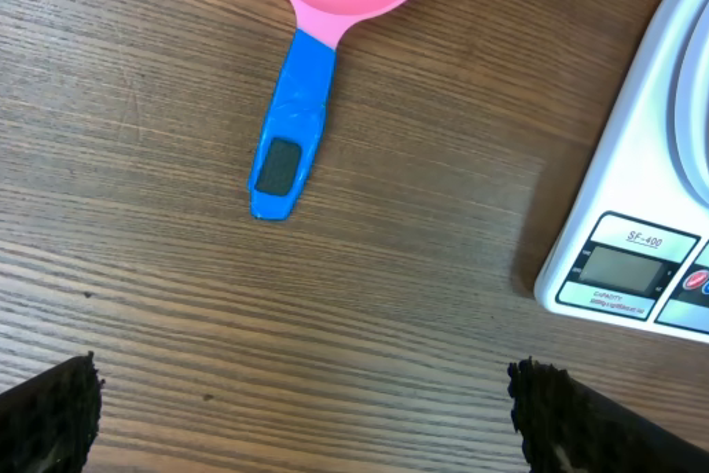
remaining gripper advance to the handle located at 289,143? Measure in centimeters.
11.4 centimeters
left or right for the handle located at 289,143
Left
